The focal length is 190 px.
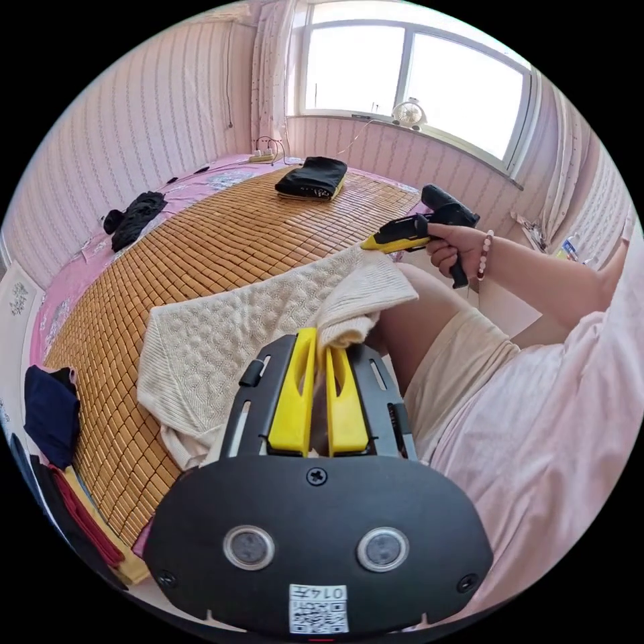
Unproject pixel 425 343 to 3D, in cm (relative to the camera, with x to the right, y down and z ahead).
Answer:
(14.8, 2.1, 25.4)

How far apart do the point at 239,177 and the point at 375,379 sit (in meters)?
1.176

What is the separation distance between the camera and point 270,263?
0.395 m

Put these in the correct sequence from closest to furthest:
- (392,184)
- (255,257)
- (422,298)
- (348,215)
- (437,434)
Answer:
(437,434), (422,298), (255,257), (348,215), (392,184)

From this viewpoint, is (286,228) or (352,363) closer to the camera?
(352,363)

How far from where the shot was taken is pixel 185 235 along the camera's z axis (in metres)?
0.459

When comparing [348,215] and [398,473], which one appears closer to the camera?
[398,473]

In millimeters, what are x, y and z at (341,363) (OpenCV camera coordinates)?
(8, 18, 95)

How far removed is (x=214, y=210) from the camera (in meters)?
0.543

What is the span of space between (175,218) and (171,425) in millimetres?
764

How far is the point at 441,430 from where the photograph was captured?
16.9 centimetres

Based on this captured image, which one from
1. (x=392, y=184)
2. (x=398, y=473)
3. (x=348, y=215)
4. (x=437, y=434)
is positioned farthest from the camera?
(x=392, y=184)

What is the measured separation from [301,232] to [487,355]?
19.15 inches

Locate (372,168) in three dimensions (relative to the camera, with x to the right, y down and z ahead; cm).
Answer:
(37.5, -126.1, 113.8)

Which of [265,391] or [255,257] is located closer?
[265,391]

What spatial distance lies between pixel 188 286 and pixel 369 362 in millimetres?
435

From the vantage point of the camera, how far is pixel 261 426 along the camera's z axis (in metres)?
0.063

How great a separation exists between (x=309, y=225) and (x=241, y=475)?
55.9 centimetres

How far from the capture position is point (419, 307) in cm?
28.1

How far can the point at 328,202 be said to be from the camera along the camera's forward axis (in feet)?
1.900

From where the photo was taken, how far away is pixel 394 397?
0.076 metres

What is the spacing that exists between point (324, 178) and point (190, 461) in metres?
0.855

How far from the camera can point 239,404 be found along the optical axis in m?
0.072
